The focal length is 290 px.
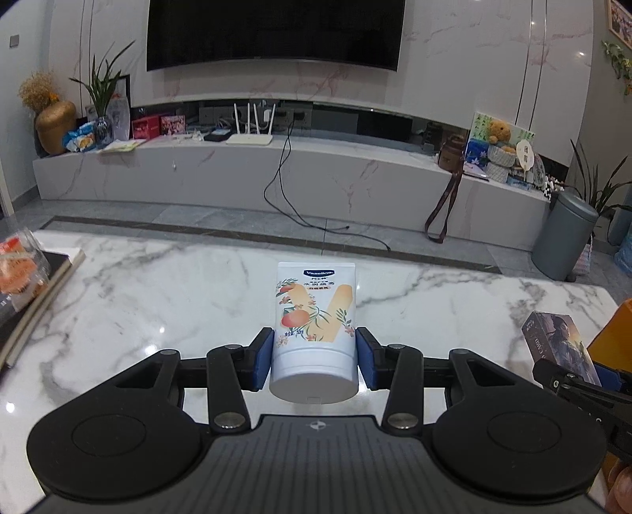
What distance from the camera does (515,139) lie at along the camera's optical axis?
115.2 centimetres

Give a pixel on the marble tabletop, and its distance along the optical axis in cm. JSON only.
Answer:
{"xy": [158, 300], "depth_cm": 28.5}

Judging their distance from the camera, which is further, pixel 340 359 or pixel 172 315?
pixel 172 315

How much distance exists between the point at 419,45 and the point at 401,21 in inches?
6.79

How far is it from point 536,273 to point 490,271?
30.4cm

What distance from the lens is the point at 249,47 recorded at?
1.010 m

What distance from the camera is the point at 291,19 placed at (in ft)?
3.030

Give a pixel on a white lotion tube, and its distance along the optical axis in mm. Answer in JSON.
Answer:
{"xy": [315, 328], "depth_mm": 126}

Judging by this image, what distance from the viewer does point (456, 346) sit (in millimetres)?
270

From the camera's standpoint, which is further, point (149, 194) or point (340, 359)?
point (149, 194)

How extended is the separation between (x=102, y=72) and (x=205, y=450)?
1968 mm

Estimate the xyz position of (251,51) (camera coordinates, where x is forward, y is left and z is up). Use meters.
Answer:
(1.023, 0.284, 0.918)

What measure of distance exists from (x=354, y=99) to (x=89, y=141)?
1.455 metres

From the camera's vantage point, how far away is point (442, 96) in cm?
114.0

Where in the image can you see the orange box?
(616, 336)

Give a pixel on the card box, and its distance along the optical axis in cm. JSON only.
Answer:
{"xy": [561, 344], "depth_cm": 17.1}

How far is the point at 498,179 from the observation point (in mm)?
1180

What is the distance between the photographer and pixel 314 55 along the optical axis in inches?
40.13

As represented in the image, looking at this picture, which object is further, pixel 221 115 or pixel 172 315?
pixel 221 115

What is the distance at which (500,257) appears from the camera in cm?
119.2

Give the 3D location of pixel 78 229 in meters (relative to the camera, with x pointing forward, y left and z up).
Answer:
(1.112, 1.189, 0.166)

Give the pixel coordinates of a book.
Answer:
(57, 261)
